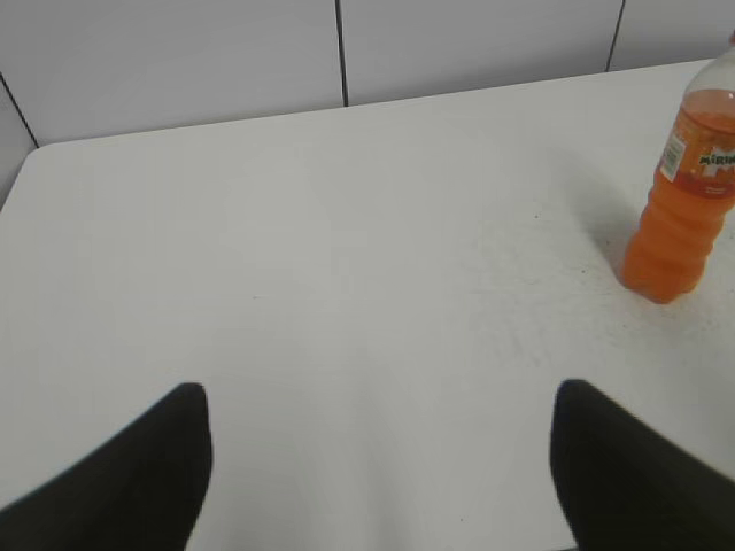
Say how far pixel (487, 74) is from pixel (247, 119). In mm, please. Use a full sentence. Pixel (487, 74) and pixel (247, 119) are 319 millimetres apart.
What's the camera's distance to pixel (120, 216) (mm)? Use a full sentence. Pixel (120, 216) has a depth from the camera of 583 millimetres.
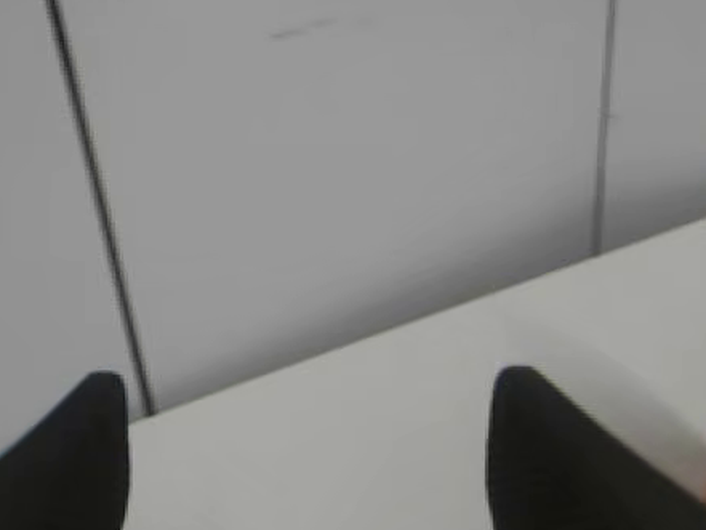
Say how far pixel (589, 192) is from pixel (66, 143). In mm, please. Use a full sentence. Pixel (589, 192) and pixel (66, 143) are 406 millimetres apart.
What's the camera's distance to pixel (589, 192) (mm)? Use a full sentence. Pixel (589, 192) has a depth from the camera of 636 millimetres.
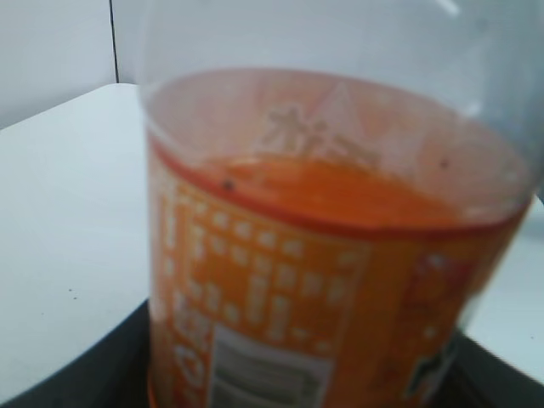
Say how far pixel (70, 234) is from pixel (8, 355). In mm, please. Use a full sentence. Pixel (70, 234) and pixel (8, 355) are 117 millimetres apart.
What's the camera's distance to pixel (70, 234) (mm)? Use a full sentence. Pixel (70, 234) has a depth from the camera of 317 millimetres.
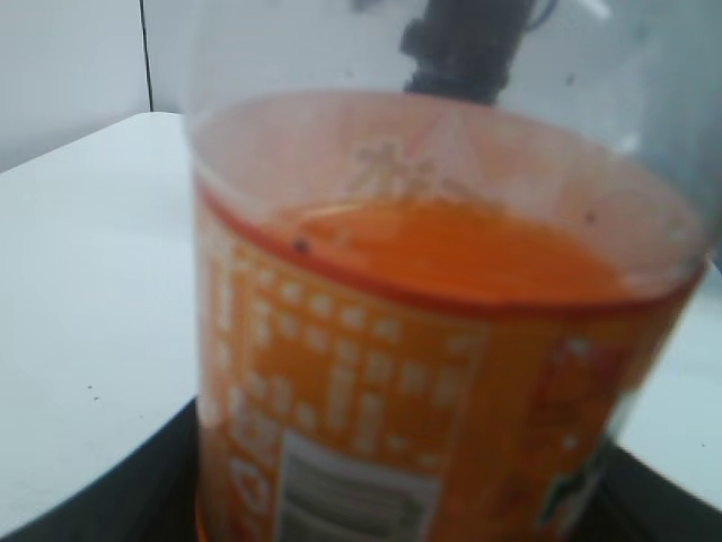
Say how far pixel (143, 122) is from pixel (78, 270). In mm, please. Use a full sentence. Pixel (143, 122) and pixel (78, 270) are 345 millimetres apart.
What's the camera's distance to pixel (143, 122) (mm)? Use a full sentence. Pixel (143, 122) has a depth from the camera of 650 millimetres.
